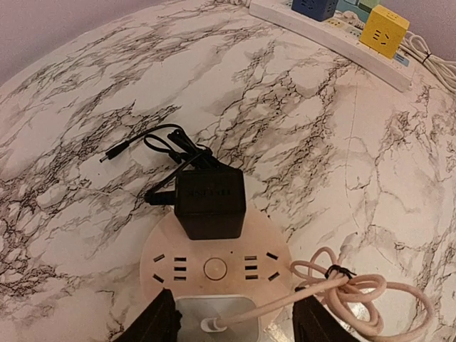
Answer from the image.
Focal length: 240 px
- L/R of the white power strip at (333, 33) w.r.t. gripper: Right
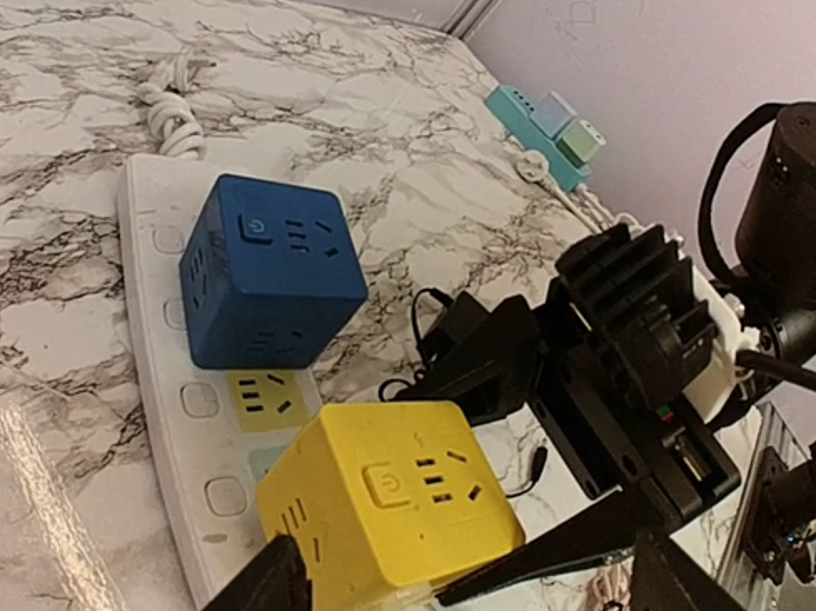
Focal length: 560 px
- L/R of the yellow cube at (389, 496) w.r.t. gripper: Left
